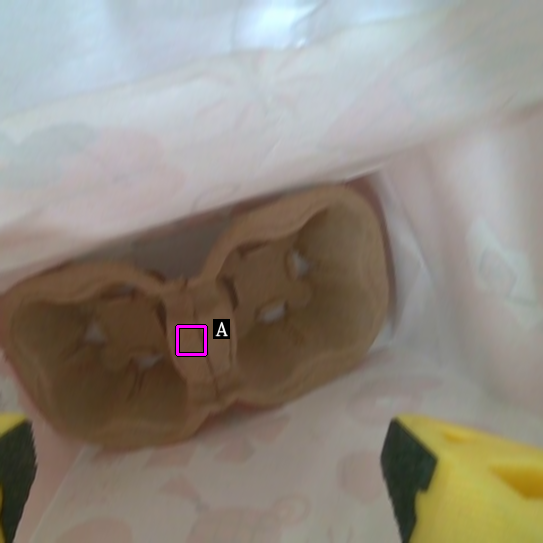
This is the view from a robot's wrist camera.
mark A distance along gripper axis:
111 mm
